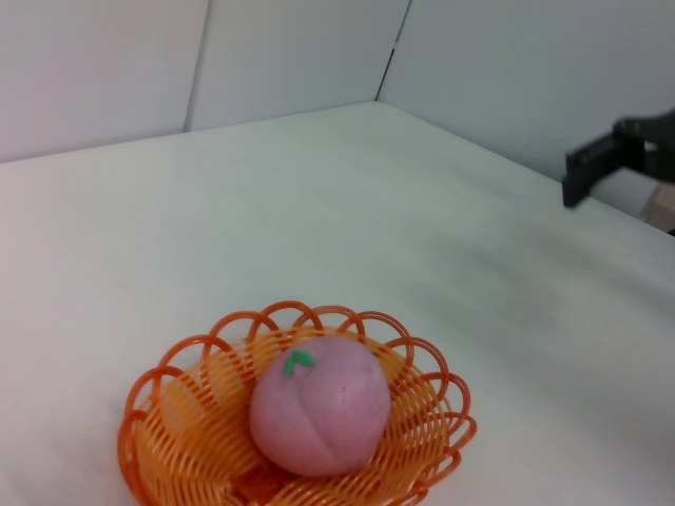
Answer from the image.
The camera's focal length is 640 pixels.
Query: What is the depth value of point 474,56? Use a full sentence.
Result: The distance between the lens and point 474,56 is 812 mm.
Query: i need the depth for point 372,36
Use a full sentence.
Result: The estimated depth of point 372,36 from the camera is 776 mm.
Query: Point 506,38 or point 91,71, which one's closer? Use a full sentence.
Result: Looking at point 91,71 and point 506,38, the camera sits closer to point 91,71.
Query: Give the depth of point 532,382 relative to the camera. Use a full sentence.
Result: The estimated depth of point 532,382 from the camera is 406 mm.
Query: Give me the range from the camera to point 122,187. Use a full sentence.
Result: The camera sees point 122,187 at a depth of 467 mm.
